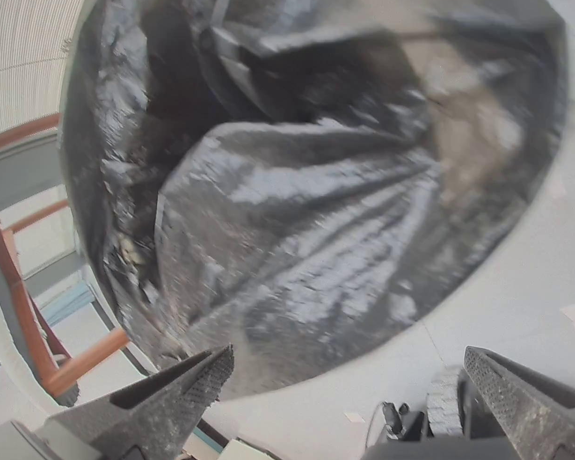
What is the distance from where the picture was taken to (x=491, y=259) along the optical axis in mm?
243

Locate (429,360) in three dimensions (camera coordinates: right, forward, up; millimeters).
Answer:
(249, 360, -244)

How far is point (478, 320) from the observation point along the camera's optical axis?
0.924 ft

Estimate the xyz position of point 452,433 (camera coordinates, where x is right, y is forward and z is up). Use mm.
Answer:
(226, 238, -311)

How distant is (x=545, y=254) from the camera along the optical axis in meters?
0.196

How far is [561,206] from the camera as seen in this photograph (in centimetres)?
16.8

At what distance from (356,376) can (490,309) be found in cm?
34.1

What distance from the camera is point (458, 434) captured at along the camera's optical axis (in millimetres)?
232

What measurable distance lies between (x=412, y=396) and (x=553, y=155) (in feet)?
1.730

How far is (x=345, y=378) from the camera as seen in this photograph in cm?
50.9

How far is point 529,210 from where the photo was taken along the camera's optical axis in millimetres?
195

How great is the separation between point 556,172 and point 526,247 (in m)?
0.103

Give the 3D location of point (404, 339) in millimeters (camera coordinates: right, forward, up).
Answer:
(200, 372, -198)

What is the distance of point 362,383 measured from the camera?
0.487 m

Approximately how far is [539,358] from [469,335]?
150 mm

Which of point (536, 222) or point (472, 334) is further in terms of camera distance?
point (472, 334)

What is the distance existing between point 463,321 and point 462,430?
0.176 m

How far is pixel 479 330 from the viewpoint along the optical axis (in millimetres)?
285

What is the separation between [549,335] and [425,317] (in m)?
0.216
